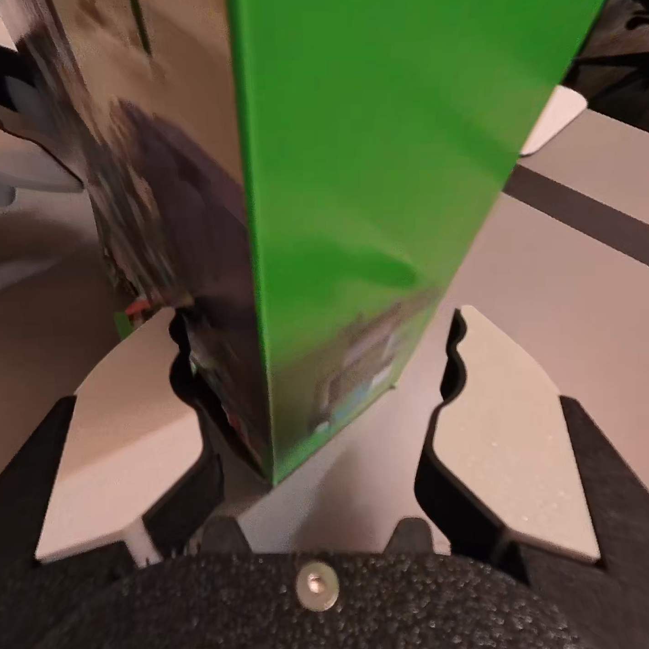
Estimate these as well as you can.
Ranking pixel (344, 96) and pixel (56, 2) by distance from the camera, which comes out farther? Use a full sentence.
Of the two, pixel (344, 96) and pixel (56, 2), the farther is pixel (56, 2).
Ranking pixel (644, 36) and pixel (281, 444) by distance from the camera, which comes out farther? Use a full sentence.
Of the two, pixel (644, 36) and pixel (281, 444), the farther is pixel (644, 36).
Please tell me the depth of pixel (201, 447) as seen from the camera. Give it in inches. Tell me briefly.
The scene depth at pixel (201, 447) is 2.9 inches.
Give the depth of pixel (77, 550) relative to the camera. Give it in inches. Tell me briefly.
Measured from the camera, pixel (77, 550) is 2.2 inches away.
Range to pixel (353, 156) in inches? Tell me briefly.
In camera coordinates, pixel (353, 156) has a depth of 2.5 inches.
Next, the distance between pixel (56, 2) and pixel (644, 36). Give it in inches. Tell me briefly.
Pixel (56, 2) and pixel (644, 36) are 134.8 inches apart.
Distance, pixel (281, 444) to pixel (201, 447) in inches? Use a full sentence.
The vector from pixel (281, 444) to pixel (201, 447) has a length of 2.8 inches.
